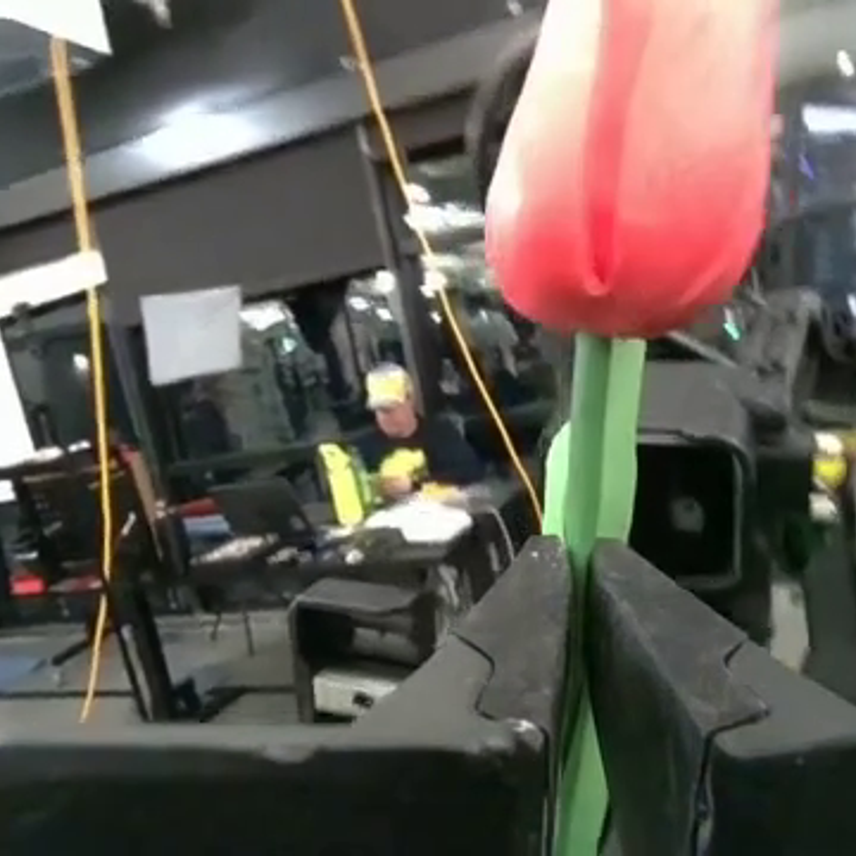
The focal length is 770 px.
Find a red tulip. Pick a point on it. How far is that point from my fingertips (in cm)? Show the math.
Where the fingertips would meet: at (582, 570), depth ≈ 11.0 cm
Red tulip: at (628, 193), depth ≈ 8.6 cm
Ahead = object depth − fingertip depth = 8.6 − 11.0 = -2.4 cm
Right of the fingertips ≈ 0.3 cm
Down from the fingertips ≈ -4.6 cm
Total distance = √(ahead² + right² + down²) = √((-2.4)² + 0.3² + (-4.6)²) = 5.2 cm
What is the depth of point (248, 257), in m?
3.420
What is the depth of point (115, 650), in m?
3.488
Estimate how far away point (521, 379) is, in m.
3.382
